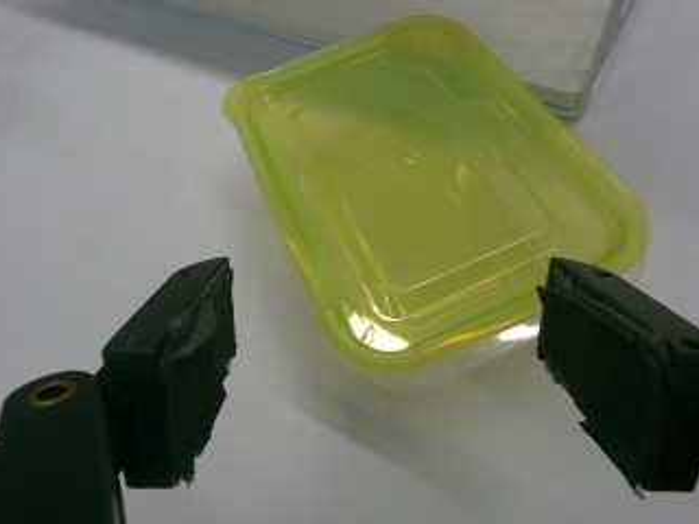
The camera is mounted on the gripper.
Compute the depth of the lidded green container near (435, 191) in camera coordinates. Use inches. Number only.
9
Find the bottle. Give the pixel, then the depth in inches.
not visible
